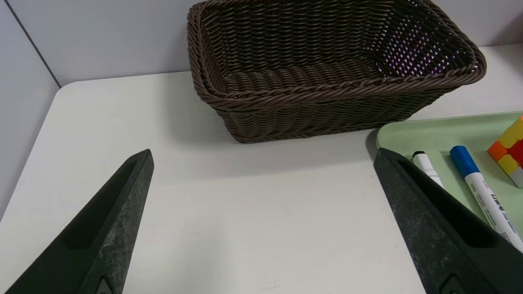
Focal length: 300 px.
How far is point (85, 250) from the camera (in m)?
0.072
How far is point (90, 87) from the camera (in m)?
0.453
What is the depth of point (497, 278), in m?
0.065
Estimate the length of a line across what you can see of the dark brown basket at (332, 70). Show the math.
Actual size ≈ 29.0 cm
Opposite edges: (191, 71), (486, 71)
Size in pixels = 486 - 191 = 295 px
